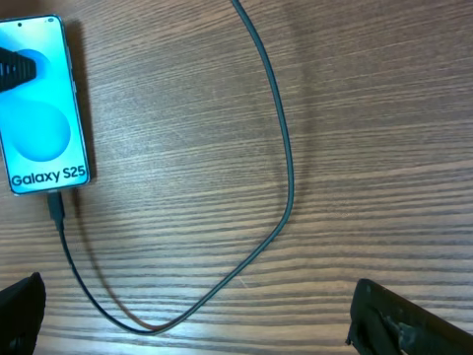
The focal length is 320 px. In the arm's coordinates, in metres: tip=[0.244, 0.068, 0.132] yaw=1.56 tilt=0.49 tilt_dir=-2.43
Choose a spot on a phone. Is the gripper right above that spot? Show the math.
Phone: at (35, 108)
Spot straight below the gripper: (266, 212)
Error right in the image ~ -0.194 m
Error up in the image ~ 0.081 m
Image right, in the arm's axes = (cos(yaw), sin(yaw)) = (cos(1.56), sin(1.56)) = (0.011, 1.000)
Image up, in the arm's axes = (-sin(yaw), cos(yaw)) = (-1.000, 0.011)
Move = error right * image right + error up * image up = -0.194 * (0.011, 1.000) + 0.081 * (-1.000, 0.011) = (-0.083, -0.193) m
Goal = tip + move = (0.244, 0.068) + (-0.083, -0.193) = (0.161, -0.125) m
Length of the move = sqrt((-0.083)**2 + (-0.193)**2) = 0.210 m
Lined up (within 0.02 m)? 0.210 >= 0.02, so no
